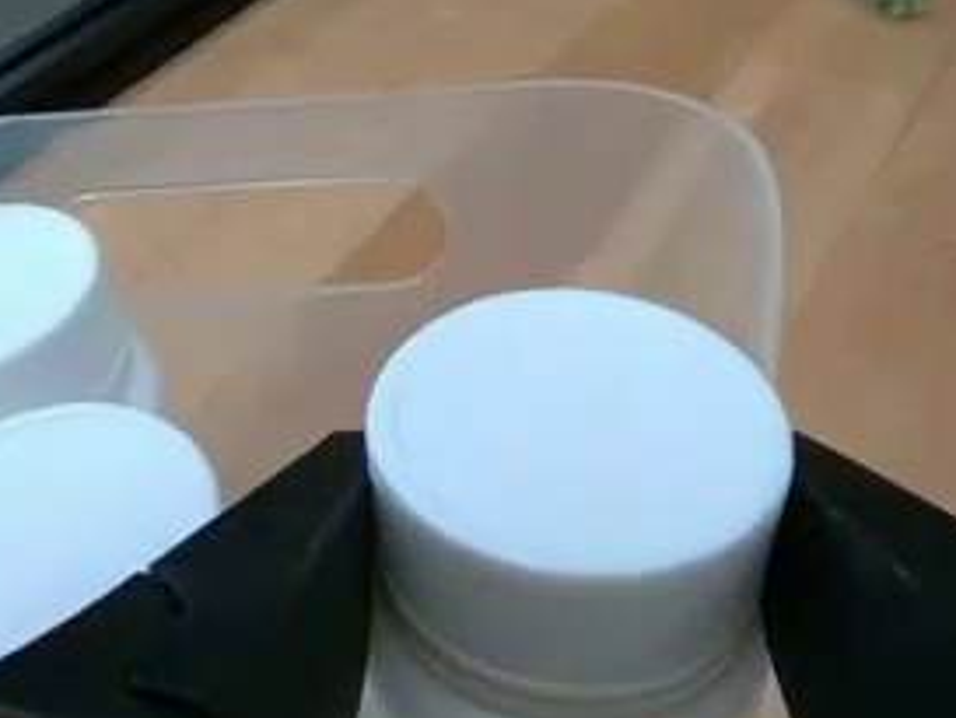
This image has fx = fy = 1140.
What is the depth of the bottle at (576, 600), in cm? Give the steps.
Real size ≈ 3.1 cm
Opposite edges: (382, 596), (757, 604)
Apparent size = √((757 − 382)² + (604 − 596)²) = 375 px
Depth = focal length × real size ÷ apparent size = 1140 × 3.1 ÷ 375 = 9.4 cm
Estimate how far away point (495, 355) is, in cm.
10.4
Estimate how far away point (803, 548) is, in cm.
9.0
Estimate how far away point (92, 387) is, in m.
0.138
